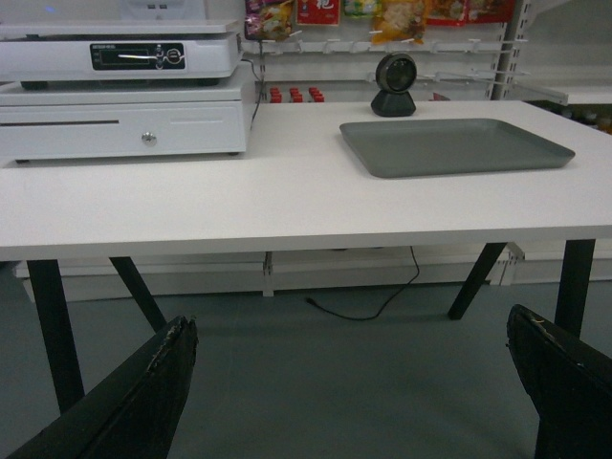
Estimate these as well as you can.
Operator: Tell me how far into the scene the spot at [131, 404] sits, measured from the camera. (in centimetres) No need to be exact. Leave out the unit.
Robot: 7
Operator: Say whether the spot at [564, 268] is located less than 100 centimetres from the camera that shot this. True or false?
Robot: True
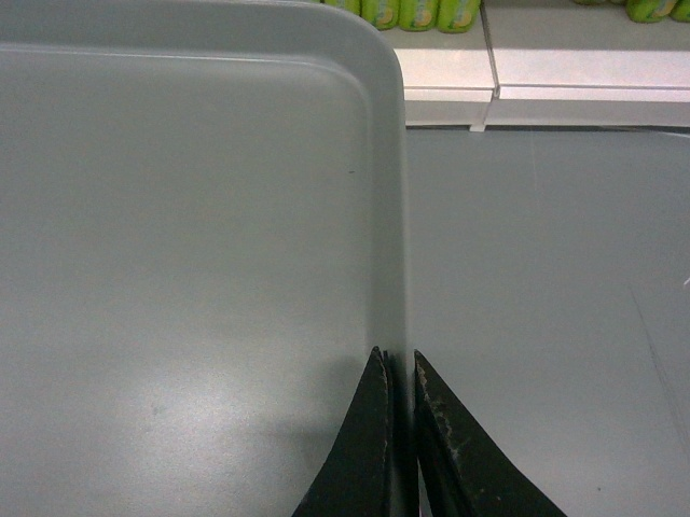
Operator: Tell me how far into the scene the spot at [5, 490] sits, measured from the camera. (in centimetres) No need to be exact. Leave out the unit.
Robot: 9
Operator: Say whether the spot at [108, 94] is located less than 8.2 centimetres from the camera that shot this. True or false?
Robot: False
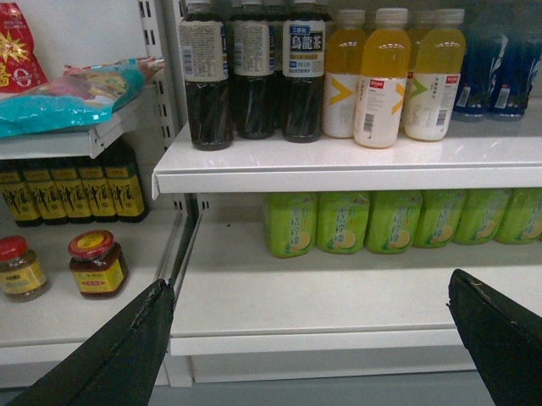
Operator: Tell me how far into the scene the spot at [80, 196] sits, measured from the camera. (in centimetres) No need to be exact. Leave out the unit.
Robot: 80
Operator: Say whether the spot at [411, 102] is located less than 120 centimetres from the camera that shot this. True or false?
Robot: True
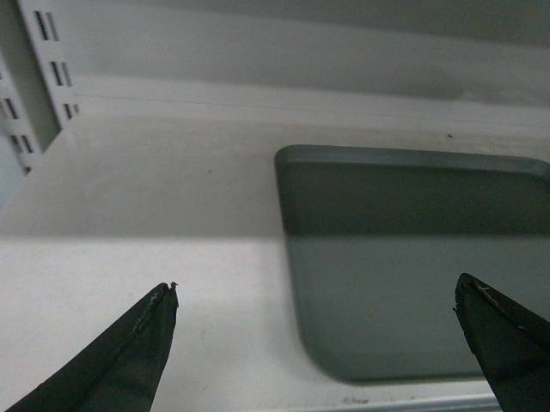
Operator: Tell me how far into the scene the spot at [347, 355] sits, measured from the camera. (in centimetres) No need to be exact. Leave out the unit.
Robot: 22
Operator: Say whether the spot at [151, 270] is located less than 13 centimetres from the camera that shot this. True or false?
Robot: False
